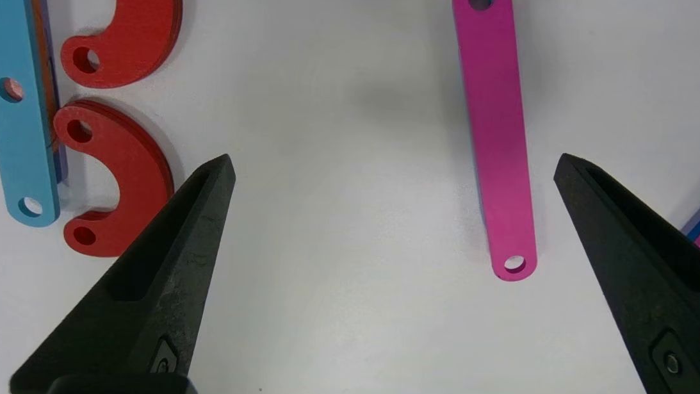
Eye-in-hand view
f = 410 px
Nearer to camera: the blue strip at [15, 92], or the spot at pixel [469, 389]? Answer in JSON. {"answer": "blue strip at [15, 92]"}
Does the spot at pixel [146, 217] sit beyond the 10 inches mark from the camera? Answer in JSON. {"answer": false}
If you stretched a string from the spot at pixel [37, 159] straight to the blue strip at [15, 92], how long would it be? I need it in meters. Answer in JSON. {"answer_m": 0.027}
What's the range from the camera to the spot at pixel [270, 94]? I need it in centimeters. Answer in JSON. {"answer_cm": 16.7}
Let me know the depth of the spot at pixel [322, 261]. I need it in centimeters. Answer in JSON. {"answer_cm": 20.1}
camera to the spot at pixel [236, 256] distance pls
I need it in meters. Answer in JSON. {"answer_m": 0.202}
